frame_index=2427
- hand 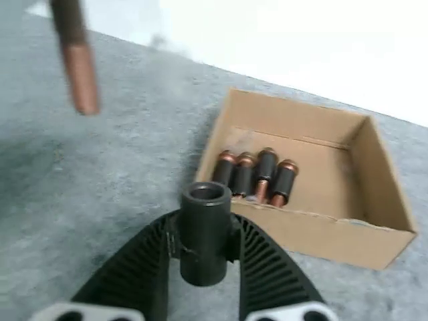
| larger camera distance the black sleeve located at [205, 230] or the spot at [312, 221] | the spot at [312, 221] |
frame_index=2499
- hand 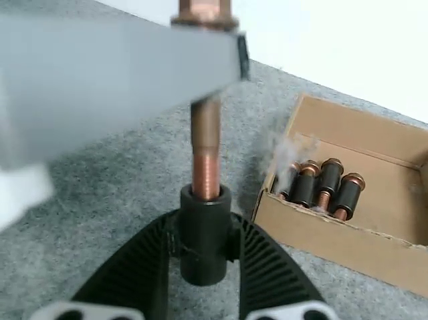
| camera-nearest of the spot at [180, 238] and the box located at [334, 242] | the spot at [180, 238] |
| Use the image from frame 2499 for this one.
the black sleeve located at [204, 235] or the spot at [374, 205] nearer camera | the black sleeve located at [204, 235] |
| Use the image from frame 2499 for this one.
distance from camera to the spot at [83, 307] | 70 millimeters |
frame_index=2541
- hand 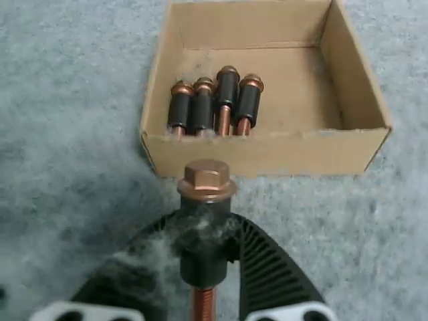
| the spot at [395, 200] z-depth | 210 millimeters |
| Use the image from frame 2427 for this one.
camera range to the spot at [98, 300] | 77 millimeters |
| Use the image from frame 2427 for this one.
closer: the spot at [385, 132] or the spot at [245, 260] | the spot at [245, 260] |
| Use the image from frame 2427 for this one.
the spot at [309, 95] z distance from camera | 450 millimeters |
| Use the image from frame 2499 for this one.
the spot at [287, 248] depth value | 233 millimeters |
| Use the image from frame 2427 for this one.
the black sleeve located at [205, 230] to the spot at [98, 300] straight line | 40 millimeters |
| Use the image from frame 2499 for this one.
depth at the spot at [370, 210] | 274 millimeters |
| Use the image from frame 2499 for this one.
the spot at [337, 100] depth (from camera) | 427 millimeters |
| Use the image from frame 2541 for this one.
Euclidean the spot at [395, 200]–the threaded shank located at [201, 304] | 161 millimeters |
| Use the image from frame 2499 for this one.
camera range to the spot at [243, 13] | 464 millimeters |
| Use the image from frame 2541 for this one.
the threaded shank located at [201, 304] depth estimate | 117 millimeters |
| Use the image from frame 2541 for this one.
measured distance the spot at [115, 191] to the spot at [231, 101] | 116 millimeters |
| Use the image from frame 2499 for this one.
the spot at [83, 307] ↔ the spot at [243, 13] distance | 476 millimeters |
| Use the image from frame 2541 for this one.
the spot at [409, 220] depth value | 201 millimeters |
